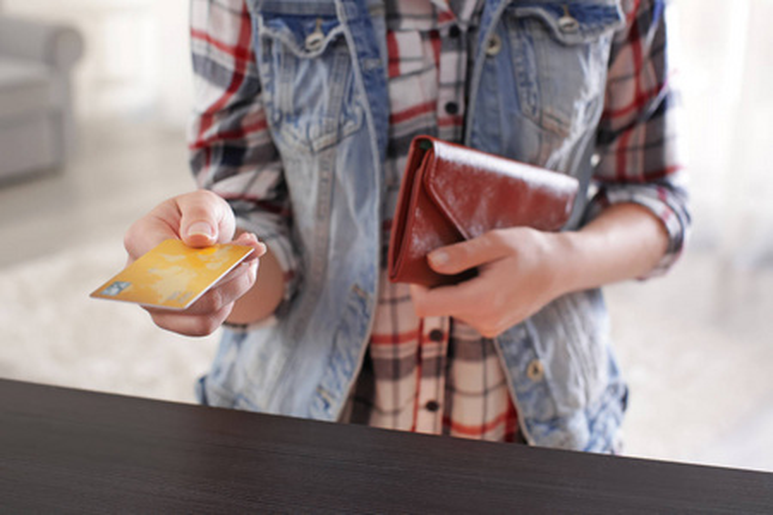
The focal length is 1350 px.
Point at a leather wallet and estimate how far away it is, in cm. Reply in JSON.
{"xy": [468, 205], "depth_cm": 120.5}
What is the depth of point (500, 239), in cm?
120.7
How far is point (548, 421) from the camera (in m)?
1.326
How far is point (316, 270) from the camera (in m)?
1.321
